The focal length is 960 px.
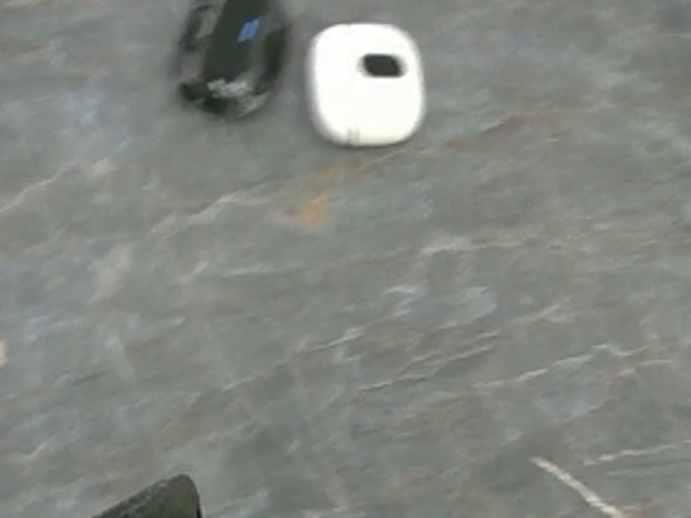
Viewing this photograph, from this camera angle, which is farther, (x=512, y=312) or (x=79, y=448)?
(x=512, y=312)

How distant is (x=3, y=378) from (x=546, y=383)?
0.652ft

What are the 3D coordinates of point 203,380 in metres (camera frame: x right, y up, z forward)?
(-0.051, -0.045, 0.358)

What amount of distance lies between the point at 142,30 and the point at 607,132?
20.3 cm

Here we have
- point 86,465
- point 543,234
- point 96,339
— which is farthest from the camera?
point 543,234

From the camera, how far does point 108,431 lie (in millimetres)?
348

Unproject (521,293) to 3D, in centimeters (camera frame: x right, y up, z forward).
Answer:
(7.1, -1.4, 38.1)

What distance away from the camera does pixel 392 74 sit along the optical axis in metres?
0.402

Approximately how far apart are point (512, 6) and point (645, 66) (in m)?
0.068

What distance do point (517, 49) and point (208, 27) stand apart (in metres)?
0.136

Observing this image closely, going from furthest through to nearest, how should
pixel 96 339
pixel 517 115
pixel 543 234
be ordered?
1. pixel 517 115
2. pixel 543 234
3. pixel 96 339

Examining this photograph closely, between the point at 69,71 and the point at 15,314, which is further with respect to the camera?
the point at 69,71

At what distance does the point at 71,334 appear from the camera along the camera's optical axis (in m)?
0.365

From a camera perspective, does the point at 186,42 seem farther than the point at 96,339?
Yes

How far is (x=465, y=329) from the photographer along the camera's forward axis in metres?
0.373

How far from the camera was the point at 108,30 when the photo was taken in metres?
0.428

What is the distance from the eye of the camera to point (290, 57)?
0.428 meters

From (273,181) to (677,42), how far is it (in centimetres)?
20.3

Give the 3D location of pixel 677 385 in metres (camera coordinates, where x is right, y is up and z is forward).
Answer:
(0.132, -0.050, 0.365)

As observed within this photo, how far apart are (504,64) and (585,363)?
0.475 feet

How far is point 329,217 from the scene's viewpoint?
393mm

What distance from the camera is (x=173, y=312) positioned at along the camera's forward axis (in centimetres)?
37.1

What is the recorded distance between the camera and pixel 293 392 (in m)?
0.358
